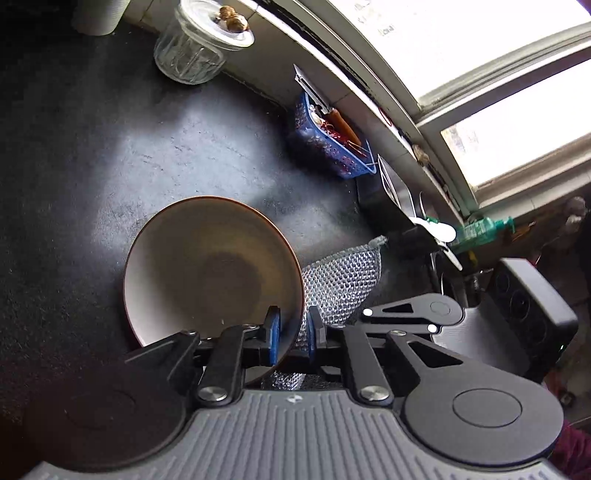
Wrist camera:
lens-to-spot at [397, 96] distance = 48.0 centimetres.
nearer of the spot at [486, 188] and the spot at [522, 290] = The spot at [522, 290].
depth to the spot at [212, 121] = 28.2 centimetres.
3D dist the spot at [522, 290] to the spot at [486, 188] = 90.4 centimetres.
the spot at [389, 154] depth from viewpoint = 51.7 centimetres.
